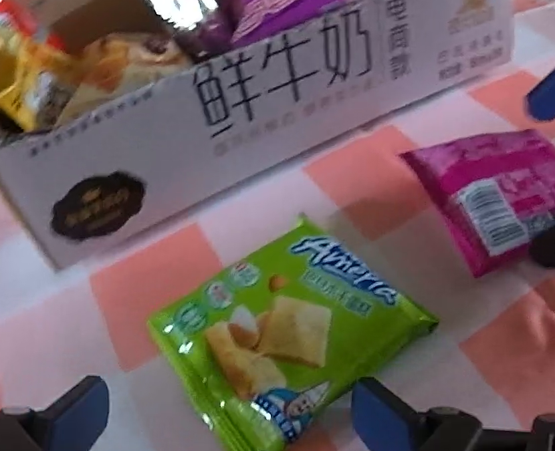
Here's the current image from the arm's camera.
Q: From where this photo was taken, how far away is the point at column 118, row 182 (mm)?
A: about 192 mm
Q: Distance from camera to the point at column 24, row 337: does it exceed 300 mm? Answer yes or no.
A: no
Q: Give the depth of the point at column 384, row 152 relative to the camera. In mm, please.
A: about 233 mm
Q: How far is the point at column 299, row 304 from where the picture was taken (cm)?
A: about 16.6 cm
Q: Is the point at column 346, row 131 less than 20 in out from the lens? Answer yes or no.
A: yes
